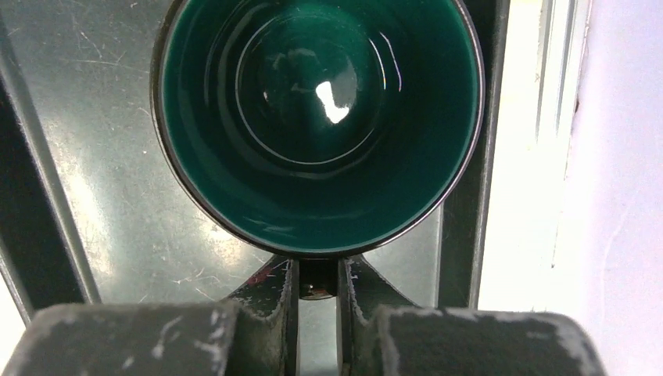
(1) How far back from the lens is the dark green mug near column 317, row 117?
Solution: 148 mm.
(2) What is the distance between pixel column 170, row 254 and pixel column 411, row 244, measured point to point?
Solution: 142 mm.
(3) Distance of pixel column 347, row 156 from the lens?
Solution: 147 mm.
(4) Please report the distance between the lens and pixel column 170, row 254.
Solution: 190 mm.
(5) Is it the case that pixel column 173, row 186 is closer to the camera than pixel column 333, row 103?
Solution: No.
